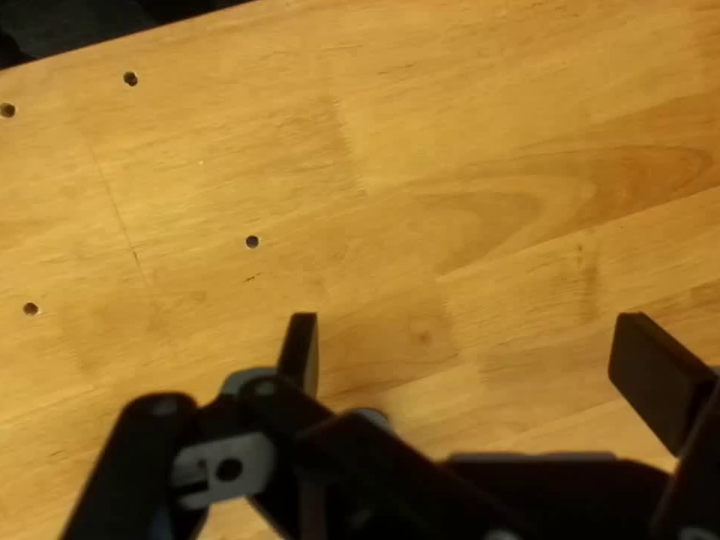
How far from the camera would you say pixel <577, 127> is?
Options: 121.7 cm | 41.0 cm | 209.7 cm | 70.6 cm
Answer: 41.0 cm
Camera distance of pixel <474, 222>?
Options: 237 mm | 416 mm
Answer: 416 mm
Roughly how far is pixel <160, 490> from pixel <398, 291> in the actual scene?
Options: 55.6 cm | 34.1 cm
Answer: 34.1 cm
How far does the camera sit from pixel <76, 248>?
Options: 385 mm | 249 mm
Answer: 385 mm
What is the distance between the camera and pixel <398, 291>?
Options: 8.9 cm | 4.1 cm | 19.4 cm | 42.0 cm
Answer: 42.0 cm
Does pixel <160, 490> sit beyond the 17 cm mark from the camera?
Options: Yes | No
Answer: No
